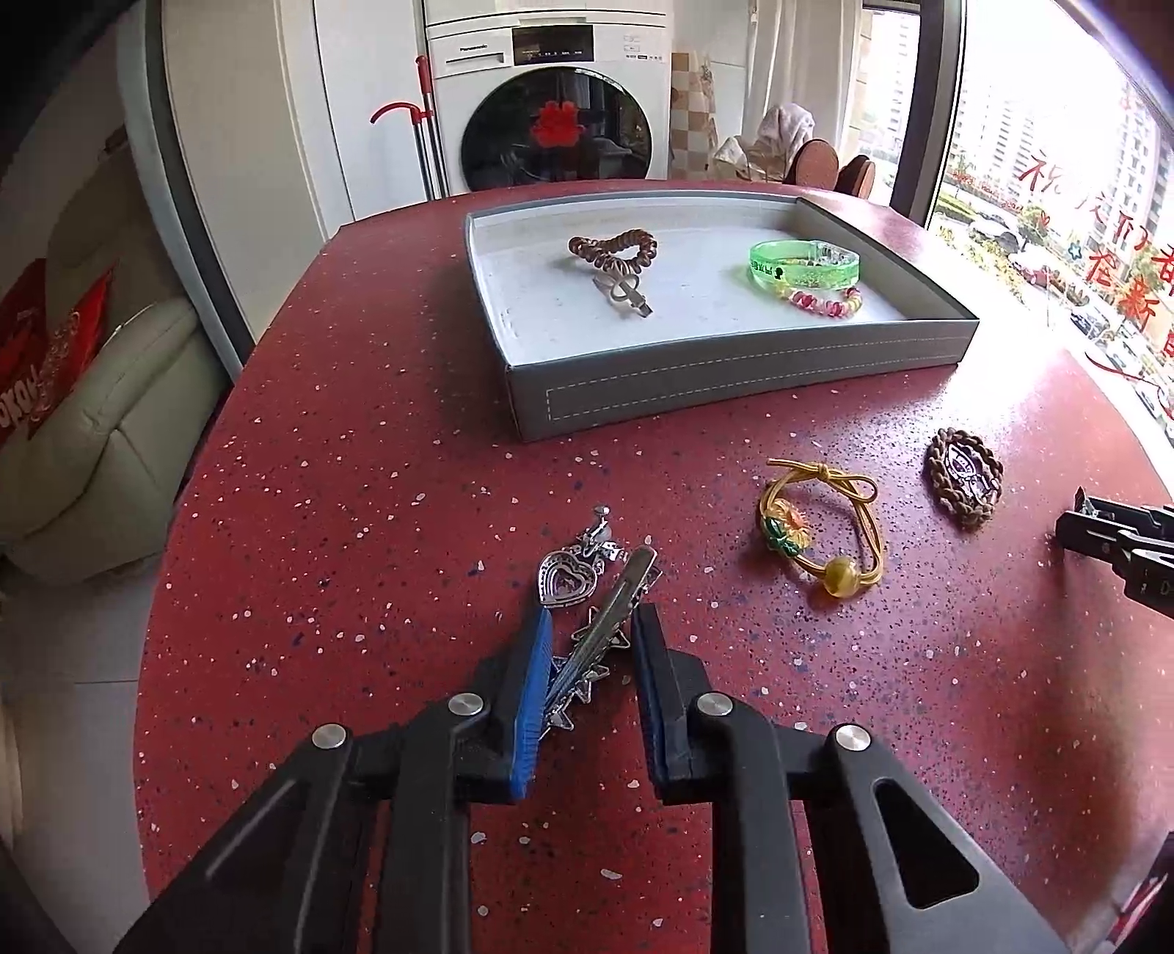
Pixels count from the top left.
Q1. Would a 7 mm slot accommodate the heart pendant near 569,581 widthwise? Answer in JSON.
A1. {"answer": false}

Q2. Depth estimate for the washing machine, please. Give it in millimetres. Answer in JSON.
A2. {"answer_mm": 834}

